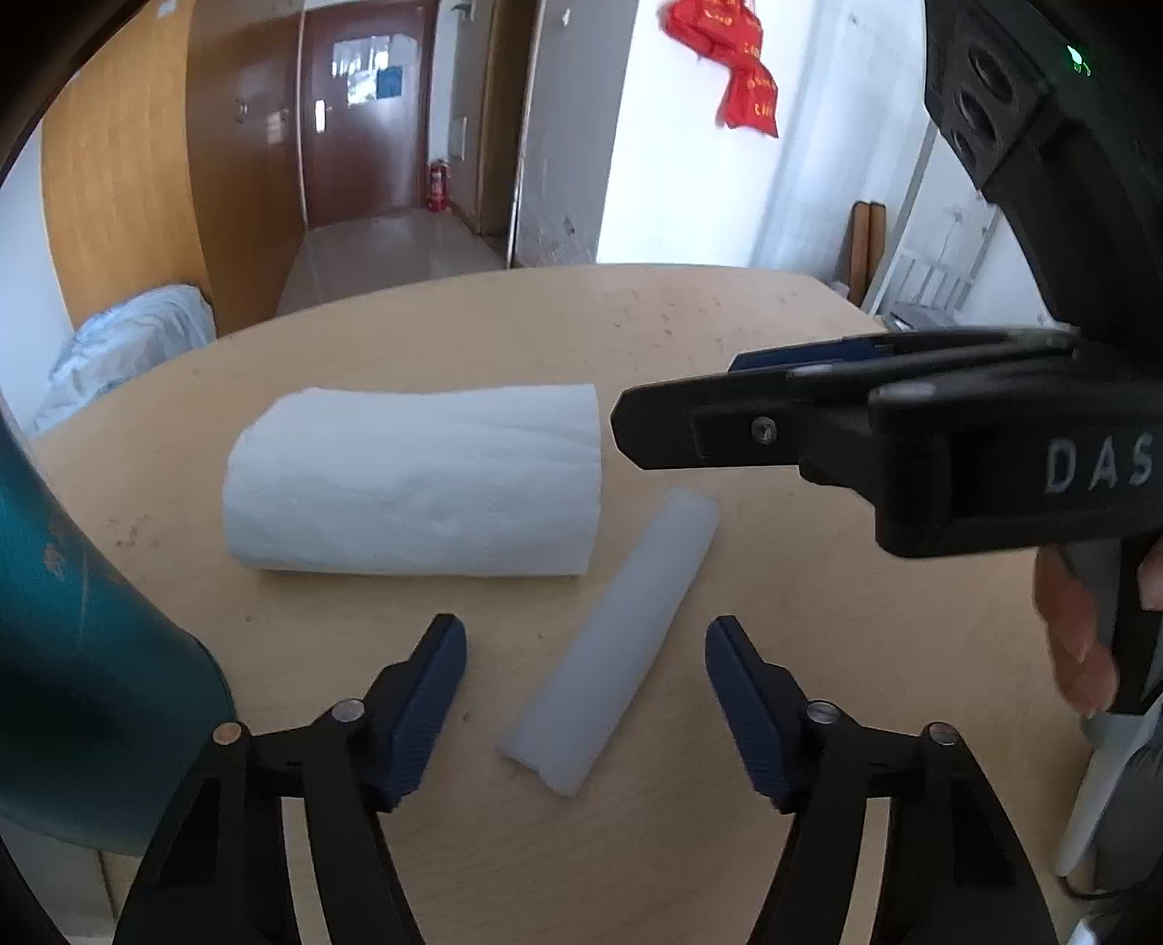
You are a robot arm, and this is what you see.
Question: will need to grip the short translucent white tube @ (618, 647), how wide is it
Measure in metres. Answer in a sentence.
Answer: Side to side, the width of the short translucent white tube @ (618, 647) is about 0.023 m.

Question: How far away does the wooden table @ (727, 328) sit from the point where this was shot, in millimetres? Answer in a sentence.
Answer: In camera coordinates, the wooden table @ (727, 328) has a depth of 272 mm.

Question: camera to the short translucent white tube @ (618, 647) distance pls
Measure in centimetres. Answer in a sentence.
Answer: In this image, the depth of the short translucent white tube @ (618, 647) is roughly 11.9 cm.

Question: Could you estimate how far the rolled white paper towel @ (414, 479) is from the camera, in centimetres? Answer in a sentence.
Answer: From the lens, the rolled white paper towel @ (414, 479) is about 11.7 cm away.

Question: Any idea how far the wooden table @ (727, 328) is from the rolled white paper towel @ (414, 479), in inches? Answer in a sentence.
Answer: In the real scene, the wooden table @ (727, 328) and the rolled white paper towel @ (414, 479) are separated by 9.4 in, point to point.

